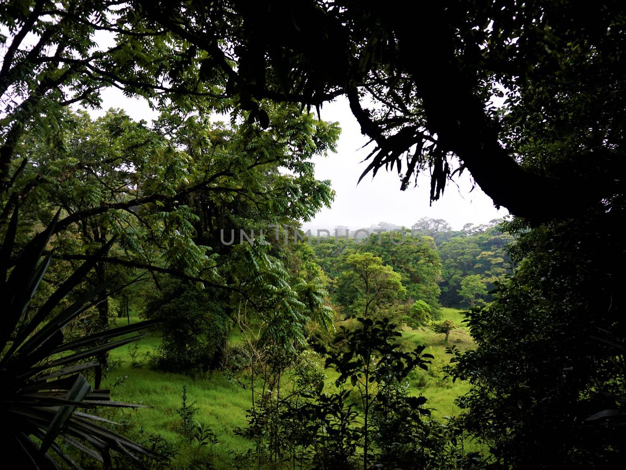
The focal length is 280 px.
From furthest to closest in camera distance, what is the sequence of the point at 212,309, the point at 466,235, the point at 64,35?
1. the point at 466,235
2. the point at 212,309
3. the point at 64,35

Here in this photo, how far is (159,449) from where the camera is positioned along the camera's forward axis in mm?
4653

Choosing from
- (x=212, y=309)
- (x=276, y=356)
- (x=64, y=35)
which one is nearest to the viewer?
(x=64, y=35)

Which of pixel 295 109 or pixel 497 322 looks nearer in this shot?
pixel 497 322

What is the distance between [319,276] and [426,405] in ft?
23.5

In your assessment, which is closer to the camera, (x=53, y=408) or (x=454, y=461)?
(x=53, y=408)

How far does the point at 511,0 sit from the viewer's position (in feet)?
4.35

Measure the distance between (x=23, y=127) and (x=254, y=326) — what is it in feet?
25.4

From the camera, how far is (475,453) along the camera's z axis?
2.16m

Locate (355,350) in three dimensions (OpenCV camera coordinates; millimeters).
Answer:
(341, 916, 2242)

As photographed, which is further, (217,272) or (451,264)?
(451,264)

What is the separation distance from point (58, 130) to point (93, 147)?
4.38 meters

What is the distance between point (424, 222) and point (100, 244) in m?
68.2

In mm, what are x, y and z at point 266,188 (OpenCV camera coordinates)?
(-859, -888, 5389)

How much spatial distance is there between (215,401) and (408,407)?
7.91 meters

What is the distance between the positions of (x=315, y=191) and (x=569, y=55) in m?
3.46

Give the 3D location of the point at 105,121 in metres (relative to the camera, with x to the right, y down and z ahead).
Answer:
(-5.58, -3.08, 7.82)

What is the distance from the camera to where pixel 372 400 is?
8.30ft

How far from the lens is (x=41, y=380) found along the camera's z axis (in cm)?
135

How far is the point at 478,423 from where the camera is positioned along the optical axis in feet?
8.45

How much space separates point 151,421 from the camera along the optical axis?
689 centimetres

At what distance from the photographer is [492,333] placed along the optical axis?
2.93 meters

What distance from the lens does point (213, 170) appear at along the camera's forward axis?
196 inches
